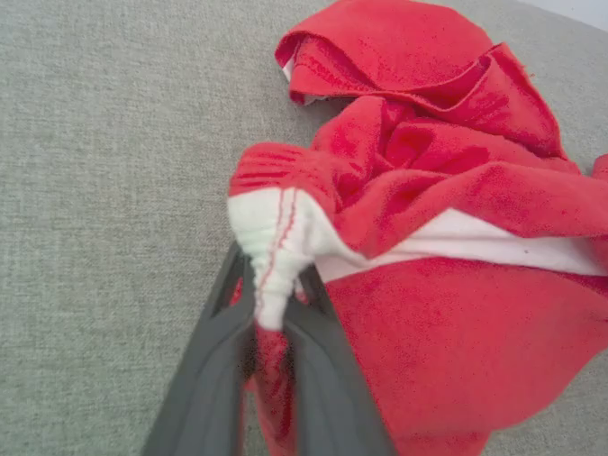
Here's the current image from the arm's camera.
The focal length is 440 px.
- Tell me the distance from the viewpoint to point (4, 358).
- Roughly 0.12 metres.
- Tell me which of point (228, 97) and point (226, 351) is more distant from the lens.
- Point (228, 97).
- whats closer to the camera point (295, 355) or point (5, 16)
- Point (295, 355).
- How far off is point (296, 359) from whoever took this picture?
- Roughly 0.07 metres.
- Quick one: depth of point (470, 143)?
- Roughly 0.16 metres.
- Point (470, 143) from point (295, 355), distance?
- Roughly 0.12 metres.
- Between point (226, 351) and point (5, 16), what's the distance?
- Roughly 0.19 metres.
